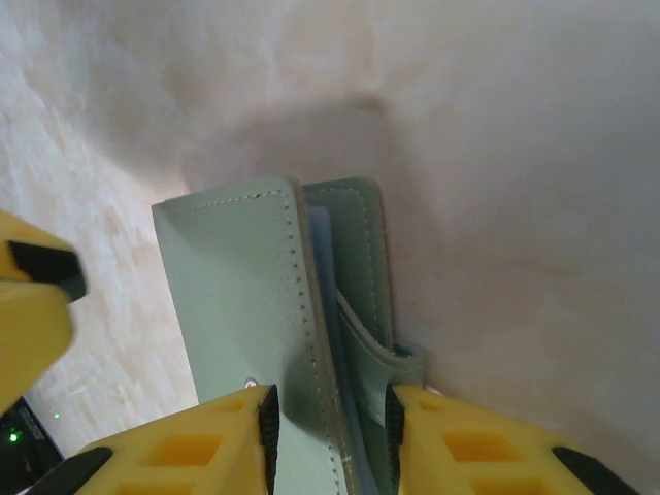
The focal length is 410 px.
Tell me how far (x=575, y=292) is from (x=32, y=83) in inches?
9.93

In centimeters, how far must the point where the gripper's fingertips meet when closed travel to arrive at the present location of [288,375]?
1.2

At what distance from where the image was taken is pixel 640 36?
0.06 metres

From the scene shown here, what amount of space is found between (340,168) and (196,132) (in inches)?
2.32

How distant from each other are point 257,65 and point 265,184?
0.147 ft

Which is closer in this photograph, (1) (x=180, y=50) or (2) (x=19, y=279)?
(2) (x=19, y=279)

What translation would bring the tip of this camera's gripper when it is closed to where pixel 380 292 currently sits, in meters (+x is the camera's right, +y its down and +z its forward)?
(0.011, -0.026, 0.002)

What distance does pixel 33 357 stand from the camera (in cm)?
8.7

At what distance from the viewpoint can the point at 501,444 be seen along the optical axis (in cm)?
6.8

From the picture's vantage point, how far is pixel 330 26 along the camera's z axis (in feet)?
0.31

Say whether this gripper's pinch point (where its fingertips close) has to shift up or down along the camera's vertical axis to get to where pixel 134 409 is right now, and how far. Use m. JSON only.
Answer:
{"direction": "down", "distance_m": 0.052}

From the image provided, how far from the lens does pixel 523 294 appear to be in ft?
0.27

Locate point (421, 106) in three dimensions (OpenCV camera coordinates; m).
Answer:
(0.019, -0.030, 0.085)

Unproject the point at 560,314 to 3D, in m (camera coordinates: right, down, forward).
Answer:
(0.044, 0.012, 0.078)

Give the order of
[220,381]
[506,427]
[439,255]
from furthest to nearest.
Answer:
[220,381]
[439,255]
[506,427]

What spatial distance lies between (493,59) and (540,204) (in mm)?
28

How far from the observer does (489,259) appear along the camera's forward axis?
8.4 cm

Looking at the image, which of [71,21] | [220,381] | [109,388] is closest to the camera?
[220,381]

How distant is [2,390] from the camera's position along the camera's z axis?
81 millimetres

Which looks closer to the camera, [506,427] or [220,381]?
[506,427]

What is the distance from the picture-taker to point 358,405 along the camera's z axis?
9.7 cm

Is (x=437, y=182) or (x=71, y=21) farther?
(x=71, y=21)

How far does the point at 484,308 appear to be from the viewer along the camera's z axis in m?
0.09

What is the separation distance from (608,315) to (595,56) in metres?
0.04

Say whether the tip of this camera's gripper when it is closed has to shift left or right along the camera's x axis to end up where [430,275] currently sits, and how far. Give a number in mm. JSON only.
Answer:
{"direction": "right", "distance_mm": 22}

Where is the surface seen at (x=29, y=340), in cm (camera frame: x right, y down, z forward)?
(-6.4, 1.9, 8.5)

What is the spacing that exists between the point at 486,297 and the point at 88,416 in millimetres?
296
